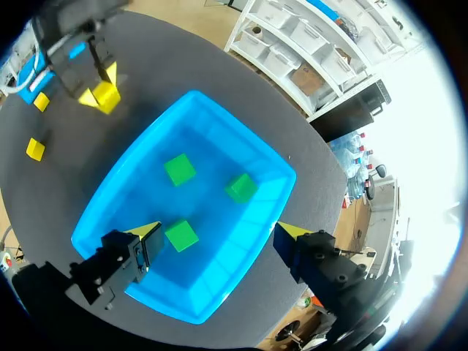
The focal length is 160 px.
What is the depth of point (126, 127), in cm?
19.4
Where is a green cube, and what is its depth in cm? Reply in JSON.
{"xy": [179, 168], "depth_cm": 17.3}
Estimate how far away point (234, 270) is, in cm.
14.2
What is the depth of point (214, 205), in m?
0.207
